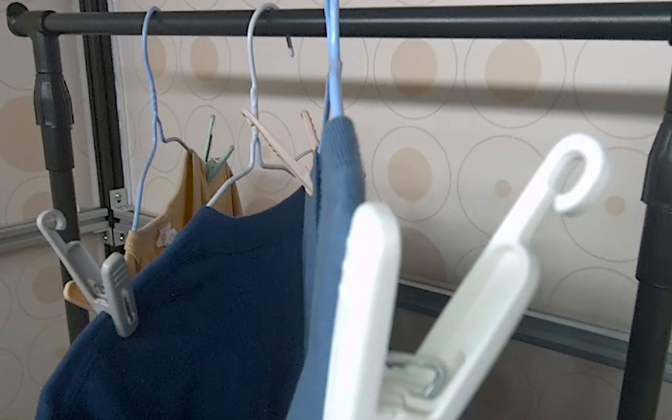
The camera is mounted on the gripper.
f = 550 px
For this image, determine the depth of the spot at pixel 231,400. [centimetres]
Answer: 42.5 centimeters.
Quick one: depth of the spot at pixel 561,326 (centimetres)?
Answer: 52.4 centimeters.
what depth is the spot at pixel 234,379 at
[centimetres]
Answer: 42.4 centimeters.
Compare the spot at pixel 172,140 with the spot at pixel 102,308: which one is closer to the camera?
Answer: The spot at pixel 102,308.
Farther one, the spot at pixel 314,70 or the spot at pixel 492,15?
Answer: The spot at pixel 314,70.
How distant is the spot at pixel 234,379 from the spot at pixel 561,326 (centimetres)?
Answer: 31.9 centimeters.
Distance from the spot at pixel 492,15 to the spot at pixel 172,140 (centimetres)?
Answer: 63.3 centimeters.
